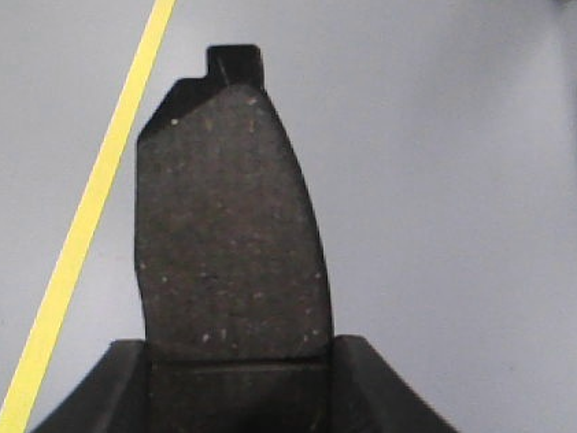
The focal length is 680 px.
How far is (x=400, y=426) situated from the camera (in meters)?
0.09

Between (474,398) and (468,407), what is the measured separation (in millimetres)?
22

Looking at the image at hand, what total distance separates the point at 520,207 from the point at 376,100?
16.20 inches

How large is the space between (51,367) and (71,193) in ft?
1.35

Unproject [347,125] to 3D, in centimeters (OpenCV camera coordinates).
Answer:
(13.3, -20.7, 156.3)

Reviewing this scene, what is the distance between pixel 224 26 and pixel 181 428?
1770 mm

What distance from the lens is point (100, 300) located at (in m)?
1.30

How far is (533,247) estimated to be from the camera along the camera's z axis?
134.7cm

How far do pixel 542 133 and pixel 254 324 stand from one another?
4.969 feet

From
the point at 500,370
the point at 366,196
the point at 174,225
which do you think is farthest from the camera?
the point at 366,196

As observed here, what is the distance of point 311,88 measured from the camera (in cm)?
164.3

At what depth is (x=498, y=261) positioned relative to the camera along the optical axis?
52.47 inches

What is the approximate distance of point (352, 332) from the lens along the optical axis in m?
1.26

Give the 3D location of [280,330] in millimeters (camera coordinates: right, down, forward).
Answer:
(-2, 21, 127)

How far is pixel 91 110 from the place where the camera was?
1.63 metres

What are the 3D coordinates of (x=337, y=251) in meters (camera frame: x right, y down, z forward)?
(0.097, 0.069, 1.359)

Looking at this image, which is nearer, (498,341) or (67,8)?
(498,341)

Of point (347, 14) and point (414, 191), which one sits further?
point (347, 14)

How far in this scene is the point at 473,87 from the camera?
1618mm

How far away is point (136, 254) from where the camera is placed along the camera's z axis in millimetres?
128

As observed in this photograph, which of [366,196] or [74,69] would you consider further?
[74,69]

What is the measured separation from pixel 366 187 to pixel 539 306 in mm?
405

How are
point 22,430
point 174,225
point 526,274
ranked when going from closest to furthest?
point 174,225, point 22,430, point 526,274
